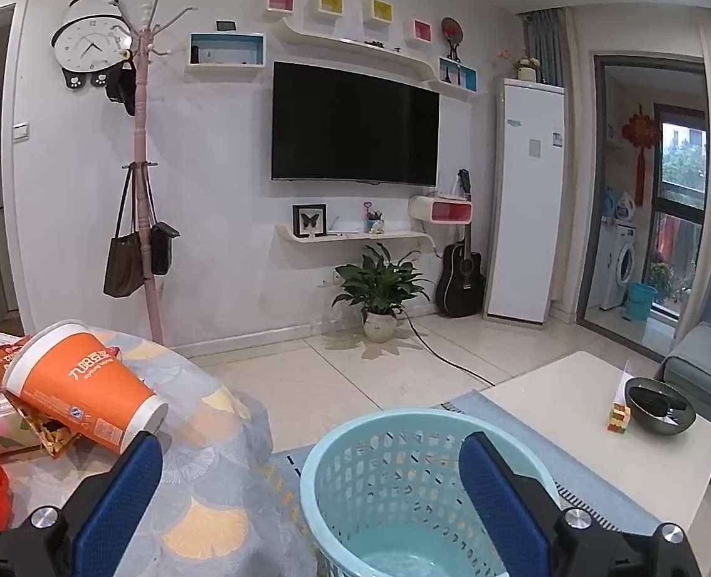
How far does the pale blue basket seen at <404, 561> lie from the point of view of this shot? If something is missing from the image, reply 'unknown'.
1.5ft
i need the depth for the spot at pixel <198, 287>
6.0ft
